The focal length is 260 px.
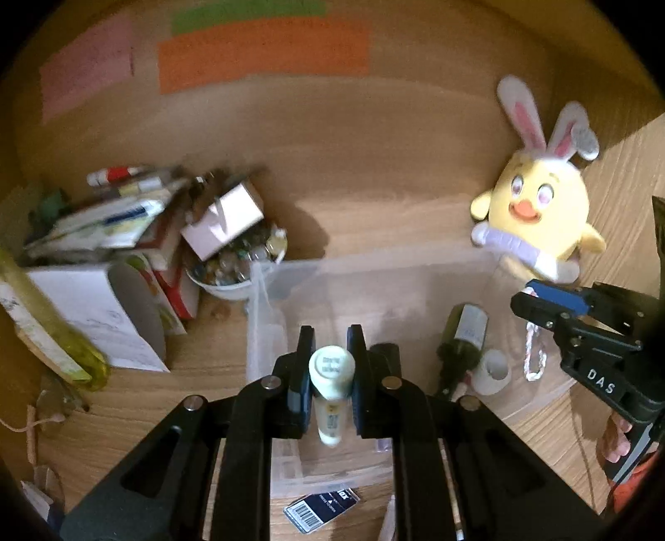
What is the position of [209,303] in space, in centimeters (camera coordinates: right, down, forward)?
(-13.5, 3.8, 25.7)

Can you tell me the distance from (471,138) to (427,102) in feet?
0.285

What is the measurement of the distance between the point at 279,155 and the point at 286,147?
1.2 centimetres

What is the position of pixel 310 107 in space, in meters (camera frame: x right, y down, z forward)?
(-0.021, -0.160, 0.218)

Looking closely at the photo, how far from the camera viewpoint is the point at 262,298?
0.182 meters

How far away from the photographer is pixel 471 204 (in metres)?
0.343

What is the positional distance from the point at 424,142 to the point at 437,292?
17.8cm

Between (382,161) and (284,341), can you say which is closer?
(284,341)

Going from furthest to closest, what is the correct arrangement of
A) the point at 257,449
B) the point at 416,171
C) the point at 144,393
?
the point at 416,171 > the point at 144,393 > the point at 257,449

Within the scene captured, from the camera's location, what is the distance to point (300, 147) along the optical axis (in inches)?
9.65

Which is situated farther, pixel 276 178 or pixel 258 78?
pixel 276 178

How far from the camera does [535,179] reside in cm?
22.1

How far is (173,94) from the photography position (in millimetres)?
167

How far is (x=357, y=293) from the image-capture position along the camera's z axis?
0.234 meters

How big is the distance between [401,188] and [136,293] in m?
0.311

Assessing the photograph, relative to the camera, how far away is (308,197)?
0.289 meters

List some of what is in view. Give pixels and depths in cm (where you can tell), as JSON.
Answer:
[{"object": "small white-capped cream tube", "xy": [331, 375], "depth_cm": 8.1}, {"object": "white label", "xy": [472, 324], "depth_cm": 19.3}, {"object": "clear plastic storage bin", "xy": [266, 291]}]

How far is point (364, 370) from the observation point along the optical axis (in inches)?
3.25
